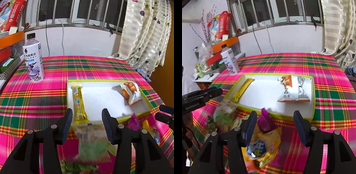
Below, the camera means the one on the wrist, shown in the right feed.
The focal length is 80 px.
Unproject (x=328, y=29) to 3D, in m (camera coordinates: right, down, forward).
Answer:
(0.381, -0.395, 0.342)

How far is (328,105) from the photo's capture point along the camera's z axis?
0.614 ft

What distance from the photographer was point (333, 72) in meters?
0.286

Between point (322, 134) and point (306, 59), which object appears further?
point (306, 59)

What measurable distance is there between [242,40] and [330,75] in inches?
33.44

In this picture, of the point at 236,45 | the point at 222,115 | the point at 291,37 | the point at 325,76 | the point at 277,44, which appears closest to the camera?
the point at 222,115

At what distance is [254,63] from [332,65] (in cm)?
45.7

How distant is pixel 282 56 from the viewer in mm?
496

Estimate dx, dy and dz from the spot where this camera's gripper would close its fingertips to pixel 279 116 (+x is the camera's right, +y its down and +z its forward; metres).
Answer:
(0.015, 0.027, 0.055)

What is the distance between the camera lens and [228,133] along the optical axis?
0.070m

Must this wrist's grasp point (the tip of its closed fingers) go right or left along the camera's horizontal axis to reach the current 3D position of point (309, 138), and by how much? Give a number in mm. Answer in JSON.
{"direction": "right", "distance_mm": 27}

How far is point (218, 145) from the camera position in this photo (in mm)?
50

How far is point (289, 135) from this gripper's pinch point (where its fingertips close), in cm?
8.6

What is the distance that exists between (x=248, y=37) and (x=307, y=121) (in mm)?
872

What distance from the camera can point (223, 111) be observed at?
0.632 ft

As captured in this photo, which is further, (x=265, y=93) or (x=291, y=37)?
(x=291, y=37)

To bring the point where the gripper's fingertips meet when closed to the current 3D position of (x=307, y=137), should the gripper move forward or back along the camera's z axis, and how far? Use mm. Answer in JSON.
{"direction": "back", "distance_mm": 67}

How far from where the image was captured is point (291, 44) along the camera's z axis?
639mm

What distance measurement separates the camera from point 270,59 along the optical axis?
496 mm

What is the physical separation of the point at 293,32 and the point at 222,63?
0.647m

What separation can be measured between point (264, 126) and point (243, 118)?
0.071 meters

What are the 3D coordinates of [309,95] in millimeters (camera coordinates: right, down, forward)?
(123, 26, 229)

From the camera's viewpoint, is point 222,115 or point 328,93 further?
point 328,93

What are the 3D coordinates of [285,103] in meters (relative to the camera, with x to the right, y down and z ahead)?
(0.046, 0.047, 0.230)

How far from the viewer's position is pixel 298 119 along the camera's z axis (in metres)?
0.089

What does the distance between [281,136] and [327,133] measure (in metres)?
0.129

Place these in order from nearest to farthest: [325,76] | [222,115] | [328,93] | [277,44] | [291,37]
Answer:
[222,115] → [328,93] → [325,76] → [291,37] → [277,44]
